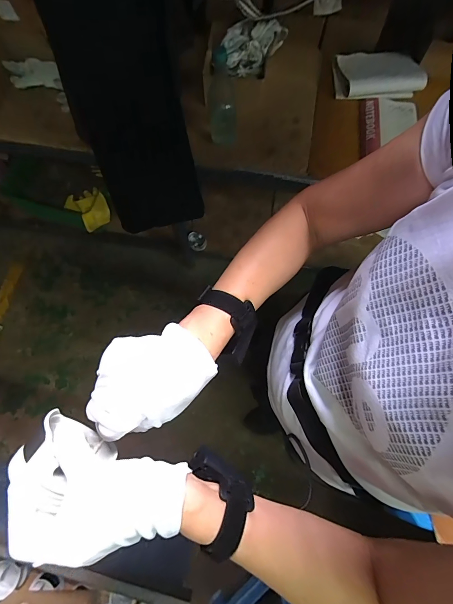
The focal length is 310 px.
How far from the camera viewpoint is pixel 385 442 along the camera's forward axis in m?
0.25

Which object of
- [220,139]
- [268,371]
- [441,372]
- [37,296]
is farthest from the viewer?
[37,296]

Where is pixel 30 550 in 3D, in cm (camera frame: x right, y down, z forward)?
(-14.8, 18.7, 23.5)

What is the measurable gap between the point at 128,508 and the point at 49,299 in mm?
1349

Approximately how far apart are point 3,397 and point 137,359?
1.27 meters

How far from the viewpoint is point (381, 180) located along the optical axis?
0.29 meters

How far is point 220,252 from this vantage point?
1.32 m

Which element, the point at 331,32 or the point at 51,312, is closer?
the point at 331,32

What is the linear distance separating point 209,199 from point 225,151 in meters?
0.48

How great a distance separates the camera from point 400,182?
0.28 m

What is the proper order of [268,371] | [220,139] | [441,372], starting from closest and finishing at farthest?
[441,372] → [268,371] → [220,139]

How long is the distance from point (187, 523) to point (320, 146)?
3.267ft

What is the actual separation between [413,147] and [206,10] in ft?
2.87

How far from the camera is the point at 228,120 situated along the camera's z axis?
0.77m

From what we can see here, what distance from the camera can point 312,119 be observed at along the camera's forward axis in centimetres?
85.0

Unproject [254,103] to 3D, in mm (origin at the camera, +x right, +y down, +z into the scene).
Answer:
(72, -503, 786)

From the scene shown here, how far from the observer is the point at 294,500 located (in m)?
1.16

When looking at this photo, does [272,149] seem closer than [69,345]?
Yes

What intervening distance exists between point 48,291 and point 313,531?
1.45 meters

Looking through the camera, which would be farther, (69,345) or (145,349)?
(69,345)

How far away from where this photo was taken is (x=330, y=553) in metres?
0.27

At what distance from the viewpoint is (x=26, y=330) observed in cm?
136.0

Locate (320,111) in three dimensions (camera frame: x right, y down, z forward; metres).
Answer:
(0.264, -0.537, 0.876)
